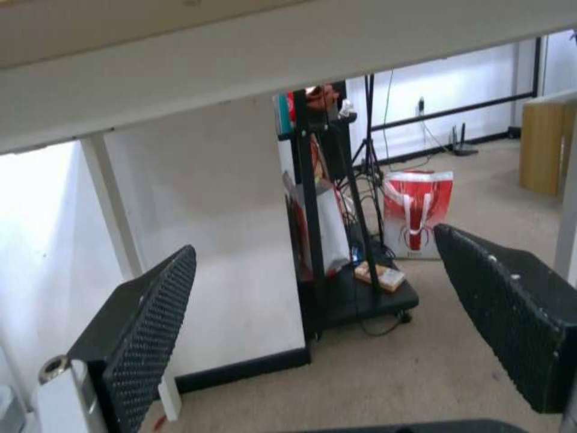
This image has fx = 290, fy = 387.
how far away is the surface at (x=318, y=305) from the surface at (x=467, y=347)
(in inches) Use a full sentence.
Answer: The Euclidean distance from the surface at (x=467, y=347) to the surface at (x=318, y=305) measures 19.2 inches.
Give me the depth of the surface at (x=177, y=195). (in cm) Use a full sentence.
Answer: From the lens, the surface at (x=177, y=195) is about 82.4 centimeters away.
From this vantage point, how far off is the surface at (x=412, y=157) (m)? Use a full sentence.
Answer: The range from the camera to the surface at (x=412, y=157) is 3.041 meters.
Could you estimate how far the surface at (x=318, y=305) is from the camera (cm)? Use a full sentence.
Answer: The surface at (x=318, y=305) lies at roughly 107.8 centimeters from the camera.
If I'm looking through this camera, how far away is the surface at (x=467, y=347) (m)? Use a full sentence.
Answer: The camera is separated from the surface at (x=467, y=347) by 0.920 meters.
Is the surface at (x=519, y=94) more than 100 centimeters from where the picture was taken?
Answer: yes
